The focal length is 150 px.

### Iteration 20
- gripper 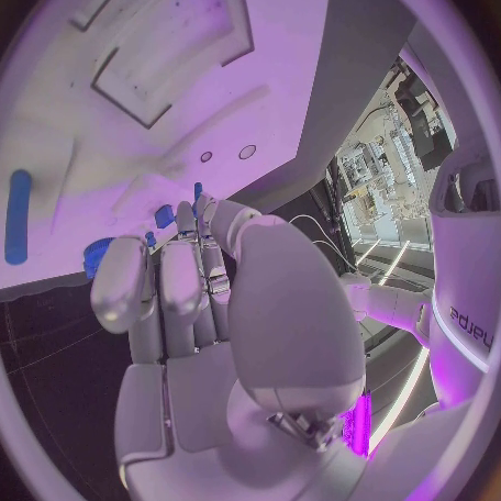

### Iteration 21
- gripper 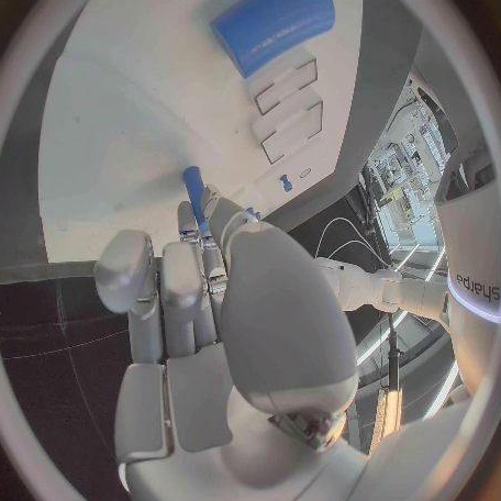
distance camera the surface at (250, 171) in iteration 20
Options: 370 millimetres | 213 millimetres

213 millimetres


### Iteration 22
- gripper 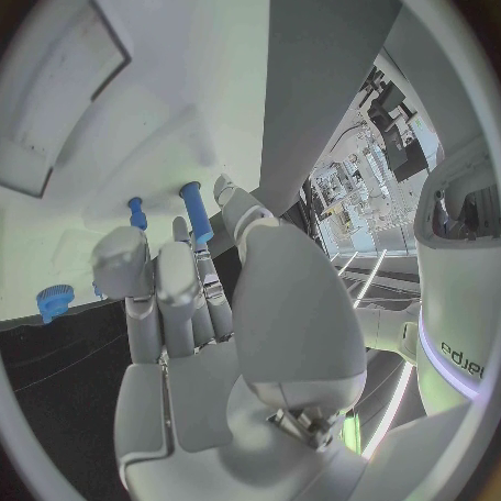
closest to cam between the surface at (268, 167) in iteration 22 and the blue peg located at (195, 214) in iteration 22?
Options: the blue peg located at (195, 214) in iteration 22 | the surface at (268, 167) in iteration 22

the blue peg located at (195, 214) in iteration 22

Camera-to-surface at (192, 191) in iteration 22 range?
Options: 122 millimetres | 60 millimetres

122 millimetres

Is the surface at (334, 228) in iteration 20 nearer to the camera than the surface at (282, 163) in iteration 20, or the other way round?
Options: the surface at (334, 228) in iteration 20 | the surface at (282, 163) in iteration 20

the surface at (282, 163) in iteration 20

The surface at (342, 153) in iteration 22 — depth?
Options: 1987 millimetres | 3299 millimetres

1987 millimetres

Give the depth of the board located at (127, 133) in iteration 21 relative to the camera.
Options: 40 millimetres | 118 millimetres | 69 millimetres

69 millimetres

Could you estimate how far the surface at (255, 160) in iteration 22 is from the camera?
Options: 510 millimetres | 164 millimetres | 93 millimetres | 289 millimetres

164 millimetres

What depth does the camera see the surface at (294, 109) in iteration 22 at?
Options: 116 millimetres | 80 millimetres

116 millimetres

